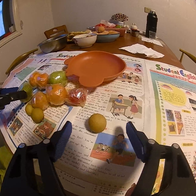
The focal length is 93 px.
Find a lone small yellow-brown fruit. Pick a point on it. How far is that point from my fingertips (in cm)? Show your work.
Where the fingertips would meet: at (99, 124), depth ≈ 12.9 cm
Lone small yellow-brown fruit: at (97, 123), depth ≈ 11.9 cm
Forward = object depth − fingertip depth = 11.9 − 12.9 = -1.0 cm
Right of the fingertips ≈ -0.3 cm
Down from the fingertips ≈ -0.5 cm
Straight-line distance = √(forward² + right² + down²) = √((-1.0)² + (-0.3)² + (-0.5)²) = 1.2 cm
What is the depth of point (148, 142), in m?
0.07
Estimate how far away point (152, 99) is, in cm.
16.4
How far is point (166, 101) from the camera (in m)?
0.16
